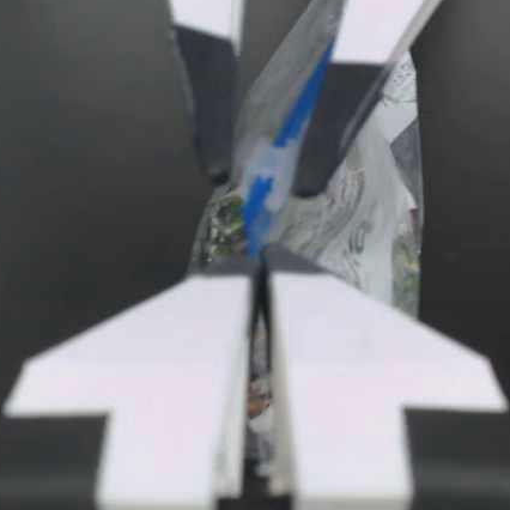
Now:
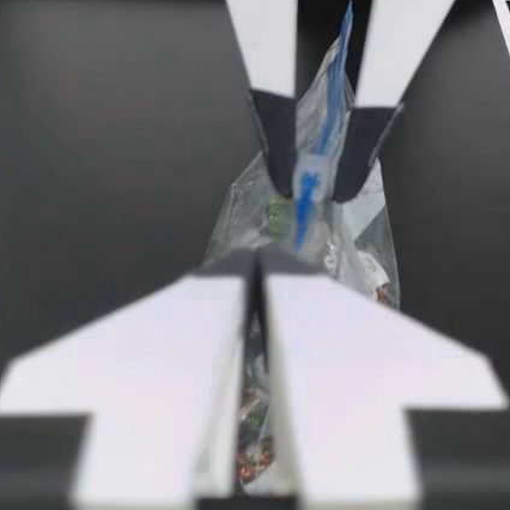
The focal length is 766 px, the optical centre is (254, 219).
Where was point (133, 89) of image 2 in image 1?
[143, 0]
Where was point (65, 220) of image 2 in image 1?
[67, 136]
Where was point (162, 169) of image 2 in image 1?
[172, 84]
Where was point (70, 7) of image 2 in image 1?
out of view
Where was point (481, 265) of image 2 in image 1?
out of view
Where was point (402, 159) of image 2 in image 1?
[434, 81]
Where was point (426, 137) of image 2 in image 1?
[460, 58]
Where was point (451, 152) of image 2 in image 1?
[487, 75]
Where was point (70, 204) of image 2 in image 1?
[72, 118]
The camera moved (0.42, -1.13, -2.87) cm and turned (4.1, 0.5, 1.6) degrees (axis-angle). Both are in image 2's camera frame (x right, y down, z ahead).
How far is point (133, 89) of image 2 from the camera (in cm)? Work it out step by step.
Same point in image 1: (143, 0)
Lens distortion: small
Without the rotation = (143, 0) rotated by (-4.1, -0.5, -1.6) degrees = (133, 61)
Disparity in y = 61 - 89 = -28 px
Pixels from centre = 61 - 219 = -158 px
Depth = (focal length * move down - pixels from centre * move ahead) / disparity = (766 * (-1.13) - (-158) * (-2.87)) / (-28) = (-865.58 - 453.46) / (-28) = -1319.04 / (-28) = 47.1 cm
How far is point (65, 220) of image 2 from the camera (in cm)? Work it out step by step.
Same point in image 1: (67, 136)
Lens distortion: small
Without the rotation = (67, 136) rotated by (-4.1, -0.5, -1.6) degrees = (59, 196)
Disparity in y = 196 - 220 = -24 px
Pixels from centre = 196 - 219 = -23 px
Depth = (focal length * move down - pixels from centre * move ahead) / disparity = (766 * (-1.13) - (-23) * (-2.87)) / (-24) = (-865.58 - 66.01) / (-24) = -931.59 / (-24) = 38.8 cm
